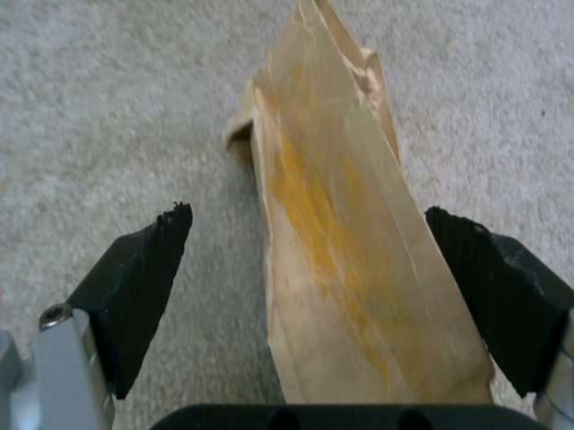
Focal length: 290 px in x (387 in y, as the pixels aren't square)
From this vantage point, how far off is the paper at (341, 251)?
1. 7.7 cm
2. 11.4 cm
2
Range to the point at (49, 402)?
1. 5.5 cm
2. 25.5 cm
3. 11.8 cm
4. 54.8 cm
1
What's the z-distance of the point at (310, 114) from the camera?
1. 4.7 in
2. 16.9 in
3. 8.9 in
1
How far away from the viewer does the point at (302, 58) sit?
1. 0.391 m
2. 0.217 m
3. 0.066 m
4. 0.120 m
4
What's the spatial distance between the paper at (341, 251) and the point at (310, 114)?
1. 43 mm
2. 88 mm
1
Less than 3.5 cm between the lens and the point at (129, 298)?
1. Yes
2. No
2
